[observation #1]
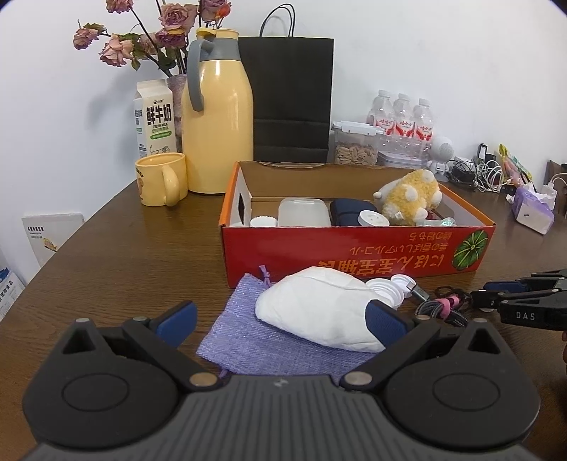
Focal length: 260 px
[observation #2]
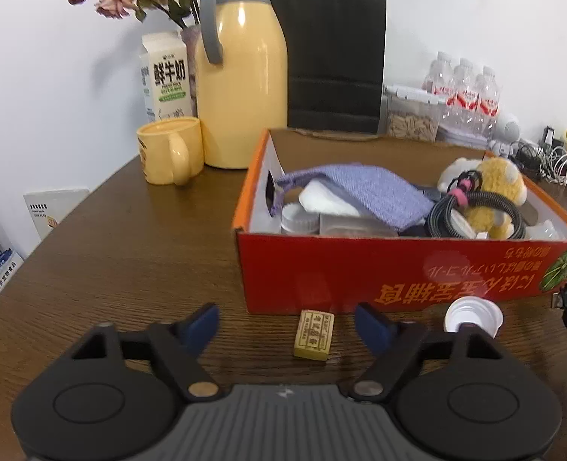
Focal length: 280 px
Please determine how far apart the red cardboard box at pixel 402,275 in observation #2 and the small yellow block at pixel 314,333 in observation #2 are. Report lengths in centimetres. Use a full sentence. Going straight from the red cardboard box at pixel 402,275 in observation #2 to the small yellow block at pixel 314,333 in observation #2 covers 6.5 cm.
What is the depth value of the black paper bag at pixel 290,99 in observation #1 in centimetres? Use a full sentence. Along the camera's viewing axis, the black paper bag at pixel 290,99 in observation #1 is 52.6 cm out.
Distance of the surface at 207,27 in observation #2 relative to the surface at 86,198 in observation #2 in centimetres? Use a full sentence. The 3D distance between the surface at 86,198 in observation #2 and the surface at 207,27 in observation #2 comes to 29.4 cm.
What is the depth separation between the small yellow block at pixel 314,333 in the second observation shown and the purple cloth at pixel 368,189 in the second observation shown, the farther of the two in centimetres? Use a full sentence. The purple cloth at pixel 368,189 in the second observation shown is more remote from the camera than the small yellow block at pixel 314,333 in the second observation shown by 5.4 cm.
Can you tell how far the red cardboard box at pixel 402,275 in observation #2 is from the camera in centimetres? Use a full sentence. The image puts the red cardboard box at pixel 402,275 in observation #2 at a depth of 16.2 cm.
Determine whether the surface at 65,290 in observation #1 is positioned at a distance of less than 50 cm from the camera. Yes
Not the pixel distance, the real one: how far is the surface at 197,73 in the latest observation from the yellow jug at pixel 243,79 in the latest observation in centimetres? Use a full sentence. The real-world distance between the surface at 197,73 in the latest observation and the yellow jug at pixel 243,79 in the latest observation is approximately 7.4 cm.
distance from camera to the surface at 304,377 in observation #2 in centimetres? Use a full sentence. The distance from the camera to the surface at 304,377 in observation #2 is 15.1 cm.
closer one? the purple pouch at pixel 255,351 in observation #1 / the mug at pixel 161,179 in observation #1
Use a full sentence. Of the mug at pixel 161,179 in observation #1 and the purple pouch at pixel 255,351 in observation #1, the one nearer the lens is the purple pouch.
